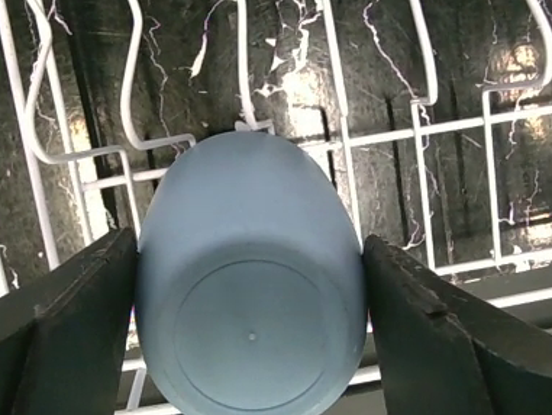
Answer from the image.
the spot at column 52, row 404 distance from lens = 0.09 meters
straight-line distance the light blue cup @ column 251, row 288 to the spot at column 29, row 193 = 0.16 meters
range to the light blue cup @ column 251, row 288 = 0.12 meters
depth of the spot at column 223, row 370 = 0.13 meters
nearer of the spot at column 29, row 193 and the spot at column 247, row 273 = the spot at column 247, row 273
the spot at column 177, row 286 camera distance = 0.12 meters
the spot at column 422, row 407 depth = 0.10 meters
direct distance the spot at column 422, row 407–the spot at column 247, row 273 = 0.04 meters
